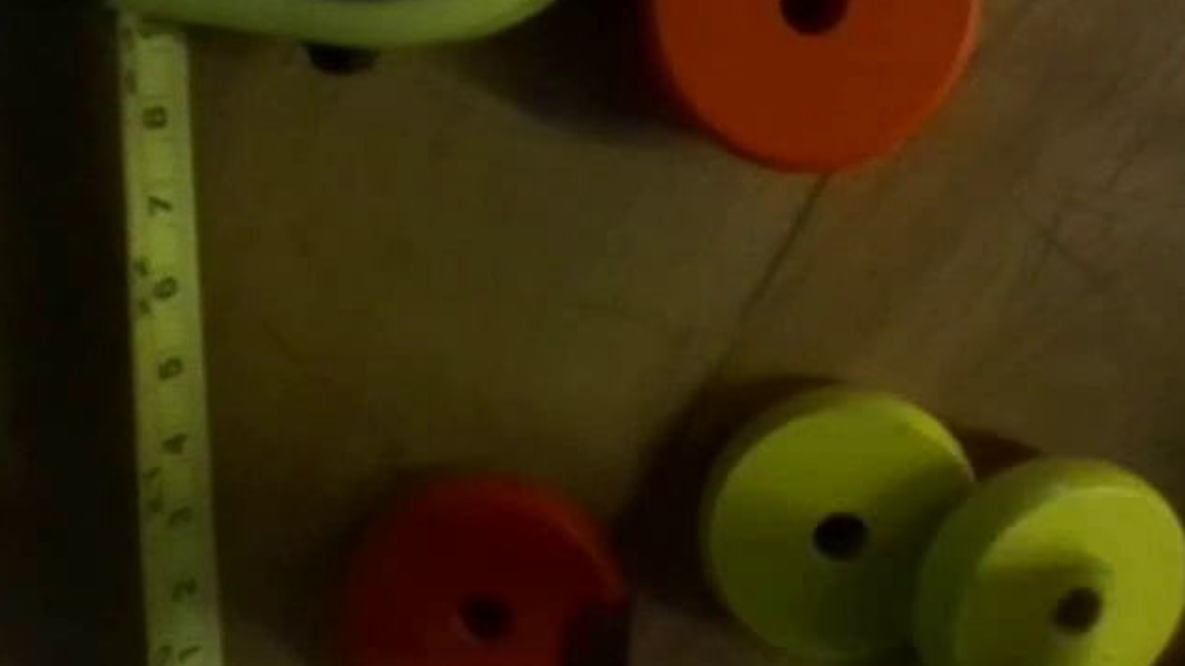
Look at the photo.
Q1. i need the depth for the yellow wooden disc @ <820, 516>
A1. around 0.178 metres

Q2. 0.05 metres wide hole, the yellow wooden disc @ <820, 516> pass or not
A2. yes

